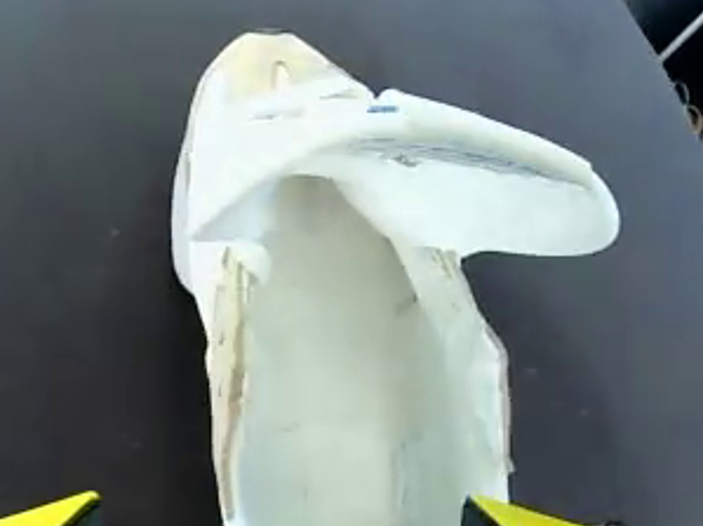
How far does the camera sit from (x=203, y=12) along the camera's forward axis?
282mm

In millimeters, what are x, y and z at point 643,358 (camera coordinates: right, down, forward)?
(185, 54, 270)

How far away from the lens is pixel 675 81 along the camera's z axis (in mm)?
1602

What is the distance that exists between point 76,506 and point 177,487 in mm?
118

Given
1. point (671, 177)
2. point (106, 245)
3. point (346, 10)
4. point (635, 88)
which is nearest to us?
point (106, 245)

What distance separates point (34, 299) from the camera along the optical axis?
0.659ft

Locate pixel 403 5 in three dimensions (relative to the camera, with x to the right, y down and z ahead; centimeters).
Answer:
(4.1, -18.4, 32.2)

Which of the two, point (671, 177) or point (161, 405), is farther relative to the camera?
point (671, 177)

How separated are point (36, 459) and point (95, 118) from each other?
7.12 inches

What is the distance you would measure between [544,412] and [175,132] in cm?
24.5

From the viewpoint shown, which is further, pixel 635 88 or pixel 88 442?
pixel 635 88

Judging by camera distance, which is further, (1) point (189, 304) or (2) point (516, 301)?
(2) point (516, 301)

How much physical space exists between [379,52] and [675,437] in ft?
1.018

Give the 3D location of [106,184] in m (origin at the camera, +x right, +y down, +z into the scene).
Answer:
(-0.122, -0.043, 0.229)

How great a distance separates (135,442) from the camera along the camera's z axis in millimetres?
191

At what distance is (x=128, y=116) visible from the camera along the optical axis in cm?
24.5

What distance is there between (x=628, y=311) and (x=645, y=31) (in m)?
1.998

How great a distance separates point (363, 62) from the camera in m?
0.292

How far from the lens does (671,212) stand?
0.321 m

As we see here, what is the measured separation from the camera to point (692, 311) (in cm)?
29.5

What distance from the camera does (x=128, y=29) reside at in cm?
26.6

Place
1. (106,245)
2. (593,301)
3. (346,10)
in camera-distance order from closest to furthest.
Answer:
(106,245) → (593,301) → (346,10)

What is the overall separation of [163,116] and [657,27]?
2126mm
